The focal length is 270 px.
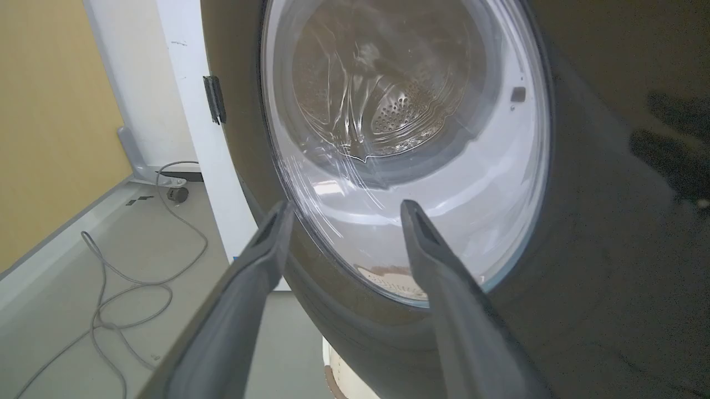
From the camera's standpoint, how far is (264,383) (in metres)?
0.489

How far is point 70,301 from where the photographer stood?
622 millimetres

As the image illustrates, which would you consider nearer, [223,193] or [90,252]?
[223,193]

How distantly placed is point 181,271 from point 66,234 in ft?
1.288

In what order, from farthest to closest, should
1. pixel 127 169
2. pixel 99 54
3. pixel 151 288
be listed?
pixel 127 169 → pixel 99 54 → pixel 151 288

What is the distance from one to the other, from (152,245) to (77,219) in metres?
0.251

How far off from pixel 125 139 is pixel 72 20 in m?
0.365

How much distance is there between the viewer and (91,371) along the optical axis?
49.6 cm

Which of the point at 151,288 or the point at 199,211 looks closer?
the point at 151,288

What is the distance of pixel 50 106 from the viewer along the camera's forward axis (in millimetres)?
667

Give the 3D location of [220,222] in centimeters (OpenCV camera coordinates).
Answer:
(-25.1, 5.8, 51.8)

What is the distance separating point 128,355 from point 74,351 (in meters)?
0.123

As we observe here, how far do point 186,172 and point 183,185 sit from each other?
0.286 ft

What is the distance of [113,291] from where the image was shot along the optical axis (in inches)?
25.73

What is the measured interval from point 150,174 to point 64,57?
1.397 feet

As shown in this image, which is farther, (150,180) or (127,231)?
(150,180)

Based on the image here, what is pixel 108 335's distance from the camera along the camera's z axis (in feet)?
1.832

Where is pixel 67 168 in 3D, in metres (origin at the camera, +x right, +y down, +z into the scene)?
(-0.806, -0.070, 0.736)

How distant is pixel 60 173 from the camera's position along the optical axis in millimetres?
716

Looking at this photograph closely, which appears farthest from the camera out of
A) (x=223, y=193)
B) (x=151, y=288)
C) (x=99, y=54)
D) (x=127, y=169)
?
(x=127, y=169)

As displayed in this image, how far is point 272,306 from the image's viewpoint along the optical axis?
62.3 centimetres

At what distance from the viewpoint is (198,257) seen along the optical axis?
0.753 metres

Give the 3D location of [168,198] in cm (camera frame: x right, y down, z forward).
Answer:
(-66.1, 2.0, 96.8)
